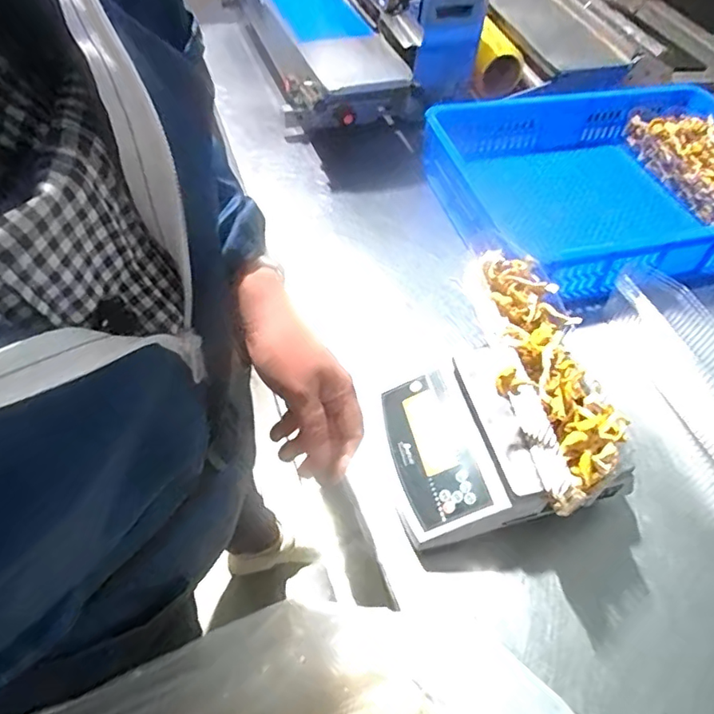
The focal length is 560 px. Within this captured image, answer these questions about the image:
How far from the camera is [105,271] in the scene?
196mm

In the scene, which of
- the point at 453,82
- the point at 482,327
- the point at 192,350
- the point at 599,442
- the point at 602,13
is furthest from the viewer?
the point at 602,13

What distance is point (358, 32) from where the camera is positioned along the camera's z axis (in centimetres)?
128.4

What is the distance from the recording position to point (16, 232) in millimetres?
152

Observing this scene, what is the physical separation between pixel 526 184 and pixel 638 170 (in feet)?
0.721

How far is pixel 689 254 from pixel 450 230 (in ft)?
1.218

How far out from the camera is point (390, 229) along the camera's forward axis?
93.1 centimetres

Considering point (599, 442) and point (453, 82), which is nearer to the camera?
point (599, 442)

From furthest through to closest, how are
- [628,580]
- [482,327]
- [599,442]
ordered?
[482,327] → [628,580] → [599,442]

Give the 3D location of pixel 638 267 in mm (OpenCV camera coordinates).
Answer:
(415, -132, 800)

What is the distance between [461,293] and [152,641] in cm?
60.2

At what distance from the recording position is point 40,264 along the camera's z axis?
163 mm

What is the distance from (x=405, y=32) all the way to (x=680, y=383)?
0.710 meters

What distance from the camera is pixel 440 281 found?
2.786ft

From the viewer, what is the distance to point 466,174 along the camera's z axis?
0.908m

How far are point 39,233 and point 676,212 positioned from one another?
3.397 ft

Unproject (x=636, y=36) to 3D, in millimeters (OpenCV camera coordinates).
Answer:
(621, -709, 1205)

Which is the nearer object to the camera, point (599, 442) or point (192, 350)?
point (192, 350)

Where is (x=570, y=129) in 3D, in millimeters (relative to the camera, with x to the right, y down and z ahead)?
(446, -472, 1140)

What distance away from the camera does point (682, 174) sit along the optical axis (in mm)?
989

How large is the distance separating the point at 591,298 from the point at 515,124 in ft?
1.449

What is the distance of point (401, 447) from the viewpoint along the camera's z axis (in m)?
0.608
